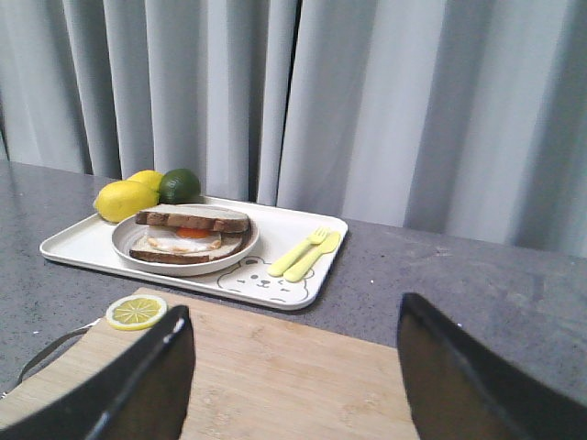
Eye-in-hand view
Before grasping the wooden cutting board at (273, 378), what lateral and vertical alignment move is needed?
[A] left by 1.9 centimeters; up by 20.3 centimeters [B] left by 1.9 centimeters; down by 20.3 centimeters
[B]

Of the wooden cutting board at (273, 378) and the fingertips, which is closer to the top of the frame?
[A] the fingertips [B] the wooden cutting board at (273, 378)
[A]

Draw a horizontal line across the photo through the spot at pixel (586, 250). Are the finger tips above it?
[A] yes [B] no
[B]

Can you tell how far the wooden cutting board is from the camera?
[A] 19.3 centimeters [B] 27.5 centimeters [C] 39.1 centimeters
[C]

